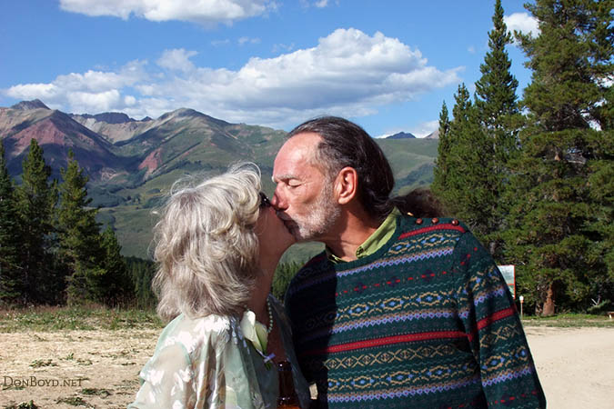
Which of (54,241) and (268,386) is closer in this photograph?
(268,386)

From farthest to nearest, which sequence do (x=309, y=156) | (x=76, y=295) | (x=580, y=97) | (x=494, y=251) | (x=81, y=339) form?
1. (x=76, y=295)
2. (x=494, y=251)
3. (x=580, y=97)
4. (x=81, y=339)
5. (x=309, y=156)

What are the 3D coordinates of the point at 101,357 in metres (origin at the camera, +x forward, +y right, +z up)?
(10.46, -3.71, -2.77)

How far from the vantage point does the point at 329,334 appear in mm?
2492

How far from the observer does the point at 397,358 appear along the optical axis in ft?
7.55

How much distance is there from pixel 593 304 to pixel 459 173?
487 inches

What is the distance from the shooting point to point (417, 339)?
2275 millimetres

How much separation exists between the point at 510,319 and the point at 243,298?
1.01 metres

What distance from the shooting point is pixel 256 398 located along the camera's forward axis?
2025mm

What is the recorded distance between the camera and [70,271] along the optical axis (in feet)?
176

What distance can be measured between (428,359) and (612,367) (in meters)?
12.5

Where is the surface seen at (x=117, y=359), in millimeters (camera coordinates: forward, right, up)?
(10367, -3388, -2777)

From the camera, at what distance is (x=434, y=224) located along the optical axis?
2.44 metres

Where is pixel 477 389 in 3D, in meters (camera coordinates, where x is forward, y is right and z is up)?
(2.28, 0.67, -0.73)

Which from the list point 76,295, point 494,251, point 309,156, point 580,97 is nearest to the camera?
point 309,156

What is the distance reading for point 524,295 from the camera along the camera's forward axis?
1261 inches

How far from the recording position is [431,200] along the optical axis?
2848mm

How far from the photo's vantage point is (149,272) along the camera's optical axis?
76.3 meters

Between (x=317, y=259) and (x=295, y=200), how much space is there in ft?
1.19

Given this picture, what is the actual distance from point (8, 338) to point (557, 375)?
1156cm

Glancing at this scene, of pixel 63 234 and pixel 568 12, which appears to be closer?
pixel 568 12

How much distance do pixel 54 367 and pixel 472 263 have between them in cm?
902

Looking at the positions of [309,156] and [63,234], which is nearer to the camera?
[309,156]
